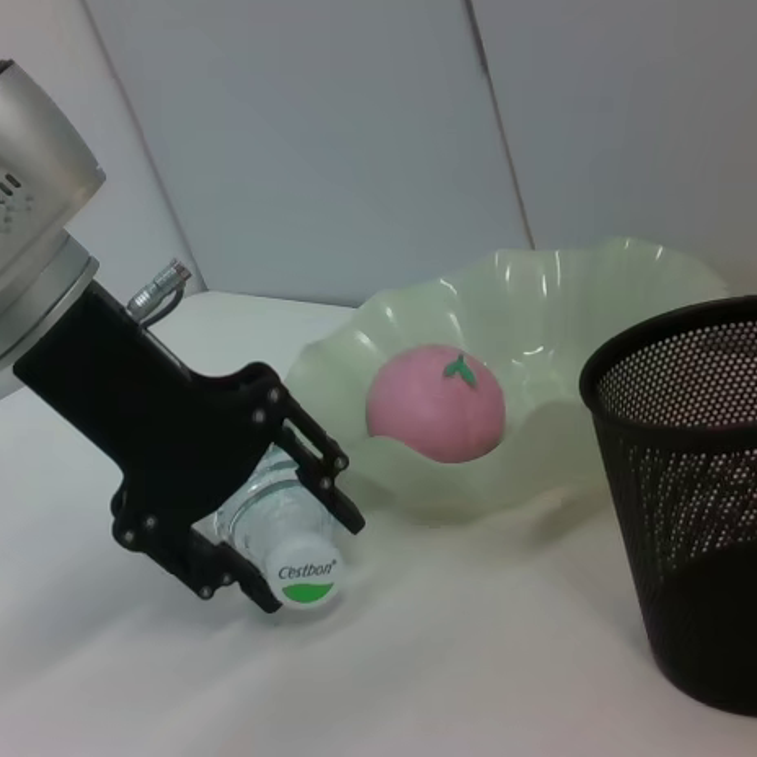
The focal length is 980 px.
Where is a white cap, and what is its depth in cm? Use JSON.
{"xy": [307, 576], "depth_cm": 39.6}
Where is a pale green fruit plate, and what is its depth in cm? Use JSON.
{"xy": [607, 301], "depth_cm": 52.2}
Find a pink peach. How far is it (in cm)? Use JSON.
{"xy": [434, 400], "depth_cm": 45.8}
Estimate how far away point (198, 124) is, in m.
0.803
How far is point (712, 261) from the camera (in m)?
0.493
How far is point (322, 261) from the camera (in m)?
0.761
